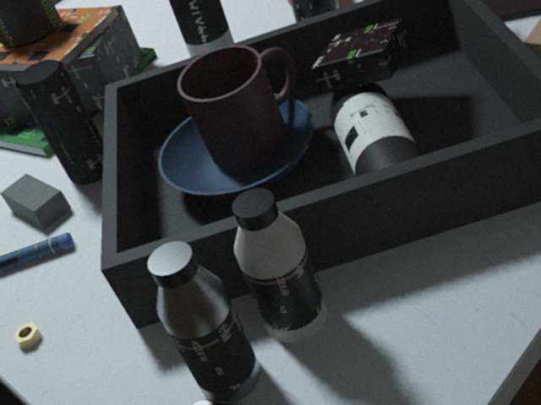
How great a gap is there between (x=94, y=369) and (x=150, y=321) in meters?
0.059

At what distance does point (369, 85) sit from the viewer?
2.241 feet

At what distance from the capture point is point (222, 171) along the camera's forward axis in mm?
733

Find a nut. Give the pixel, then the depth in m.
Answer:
(30,333), 0.625 m

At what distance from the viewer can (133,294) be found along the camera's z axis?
1.916 feet

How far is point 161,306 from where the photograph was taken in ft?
1.557

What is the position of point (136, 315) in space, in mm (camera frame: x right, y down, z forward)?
(-112, 95, 599)

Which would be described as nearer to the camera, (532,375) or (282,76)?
(282,76)

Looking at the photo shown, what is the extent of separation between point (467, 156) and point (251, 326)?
21.7 cm

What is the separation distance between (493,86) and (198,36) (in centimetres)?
36.0

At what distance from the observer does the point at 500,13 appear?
816 millimetres

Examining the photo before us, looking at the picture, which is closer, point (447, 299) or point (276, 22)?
point (447, 299)

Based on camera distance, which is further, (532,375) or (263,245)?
(532,375)

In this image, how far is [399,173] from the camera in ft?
1.818

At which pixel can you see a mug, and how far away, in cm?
(241, 114), 66.5 cm

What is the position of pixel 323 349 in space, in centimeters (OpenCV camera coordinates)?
(4.0, 11.2, 54.2)

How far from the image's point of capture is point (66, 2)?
4.035 feet

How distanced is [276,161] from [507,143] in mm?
245

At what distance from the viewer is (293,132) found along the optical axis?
2.408 feet
